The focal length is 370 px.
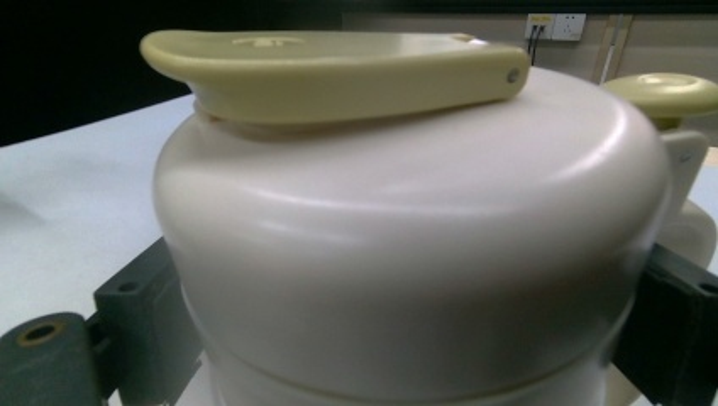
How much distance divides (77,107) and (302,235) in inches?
33.80

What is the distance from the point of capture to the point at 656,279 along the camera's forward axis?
0.066 m

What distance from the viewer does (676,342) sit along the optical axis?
0.064 m

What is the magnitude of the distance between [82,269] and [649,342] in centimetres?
27.5

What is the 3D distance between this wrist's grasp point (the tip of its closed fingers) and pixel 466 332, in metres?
0.067

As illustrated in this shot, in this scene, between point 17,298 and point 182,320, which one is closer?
point 182,320

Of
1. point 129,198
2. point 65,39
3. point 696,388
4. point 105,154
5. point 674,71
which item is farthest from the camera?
point 674,71

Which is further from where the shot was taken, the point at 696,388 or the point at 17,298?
the point at 17,298

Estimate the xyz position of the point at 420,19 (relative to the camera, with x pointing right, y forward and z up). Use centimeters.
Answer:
(23.3, 137.0, 68.5)

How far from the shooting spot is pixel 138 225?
0.862 feet

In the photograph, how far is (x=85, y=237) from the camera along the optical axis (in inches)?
10.03

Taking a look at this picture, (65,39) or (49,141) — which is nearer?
(49,141)

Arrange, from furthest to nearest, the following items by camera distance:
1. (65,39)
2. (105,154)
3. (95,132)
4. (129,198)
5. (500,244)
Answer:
1. (65,39)
2. (95,132)
3. (105,154)
4. (129,198)
5. (500,244)

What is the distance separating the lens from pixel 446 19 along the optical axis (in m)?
1.339

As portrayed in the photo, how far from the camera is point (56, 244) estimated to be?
0.250 m

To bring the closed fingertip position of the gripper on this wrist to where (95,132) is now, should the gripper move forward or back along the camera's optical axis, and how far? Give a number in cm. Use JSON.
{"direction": "forward", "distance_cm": 33.0}

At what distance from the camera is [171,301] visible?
6.7 centimetres

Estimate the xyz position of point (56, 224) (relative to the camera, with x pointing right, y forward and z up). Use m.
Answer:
(-0.225, 0.273, -0.016)

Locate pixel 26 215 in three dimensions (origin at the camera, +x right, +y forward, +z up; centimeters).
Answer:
(-25.9, 28.5, -1.0)

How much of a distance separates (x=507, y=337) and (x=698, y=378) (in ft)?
0.150

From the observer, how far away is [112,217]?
27.5 cm

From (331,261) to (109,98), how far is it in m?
0.884

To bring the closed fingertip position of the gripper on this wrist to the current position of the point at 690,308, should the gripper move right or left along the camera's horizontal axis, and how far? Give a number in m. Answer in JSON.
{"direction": "right", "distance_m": 0.047}

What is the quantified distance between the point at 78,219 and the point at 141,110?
0.286m

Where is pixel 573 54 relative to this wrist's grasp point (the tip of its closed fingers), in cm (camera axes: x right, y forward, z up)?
(71.6, 112.0, 50.5)

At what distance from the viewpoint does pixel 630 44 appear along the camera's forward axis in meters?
1.144

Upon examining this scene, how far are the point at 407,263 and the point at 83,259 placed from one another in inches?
10.46
